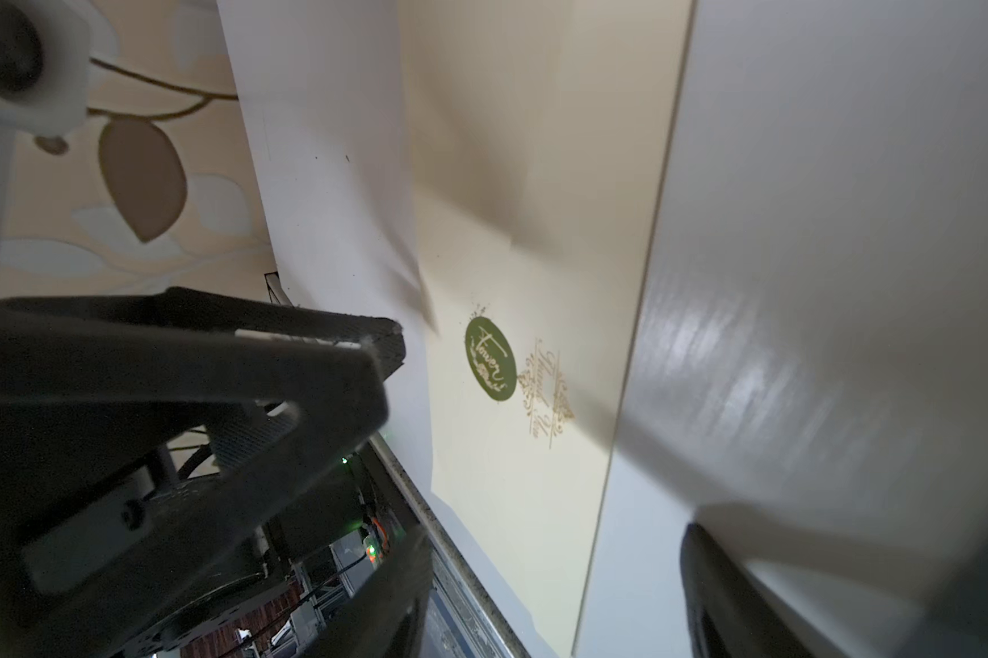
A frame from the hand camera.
The planar move that aligns the end effector with the round green sticker near (492, 360) is 2.3 cm left and 1.5 cm up.
In the gripper's forward direction, the gap from the tips to the round green sticker near (492, 360) measures 6.2 cm.
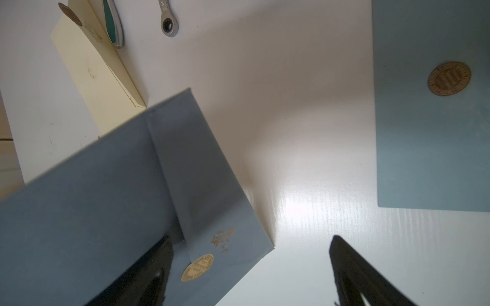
The planar move that aligns the end effector with the gold seal near (196, 269) is 3.7 cm left and 3.6 cm down.
In the gripper's forward direction, the gap from the tips to the gold seal near (196, 269) measures 1.0 cm.
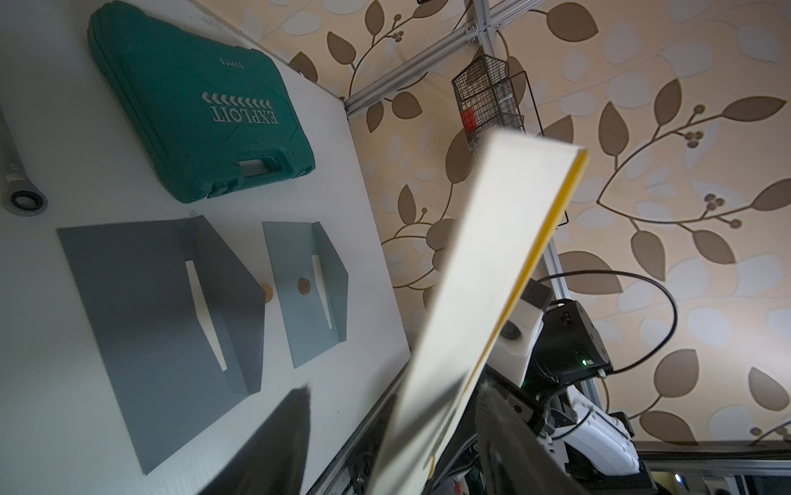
The planar move that aligns the end effector with the green tool case near (201, 93) is 23.6 cm left and 9.2 cm up.
In the gripper's forward direction, the gap from the tips to the green tool case near (201, 93) measures 31.7 cm.
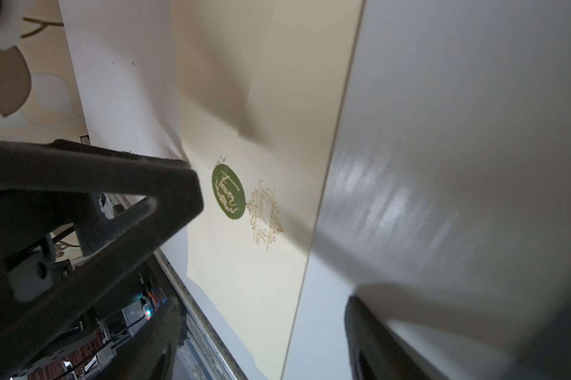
The planar move that aligns the end effector with the round green sticker near (228, 188) is 1.9 cm left and 1.9 cm up.
In the gripper's forward direction, the gap from the tips to the round green sticker near (228, 188) measures 5.9 cm.
